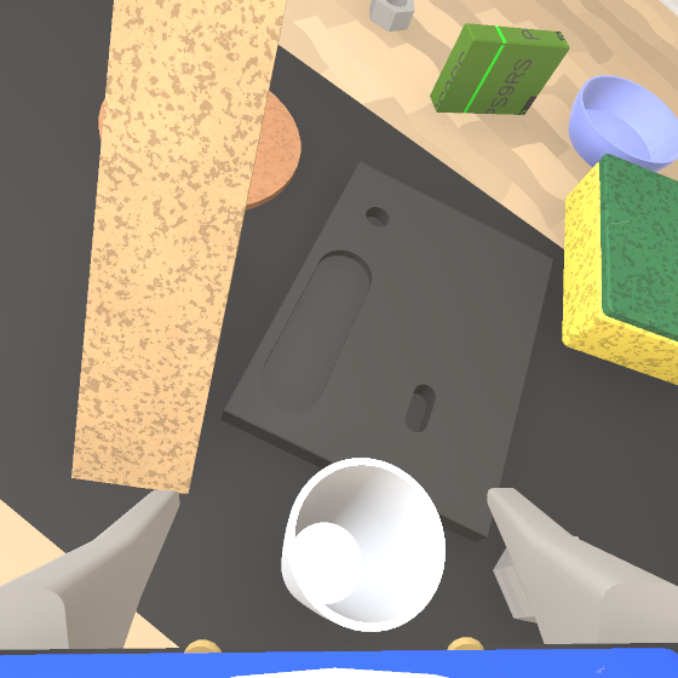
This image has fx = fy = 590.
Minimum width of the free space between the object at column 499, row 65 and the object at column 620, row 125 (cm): 2.5cm
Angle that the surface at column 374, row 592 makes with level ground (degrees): 81 degrees
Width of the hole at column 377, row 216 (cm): 1.2cm
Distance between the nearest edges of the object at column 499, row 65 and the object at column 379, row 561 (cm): 24.5cm
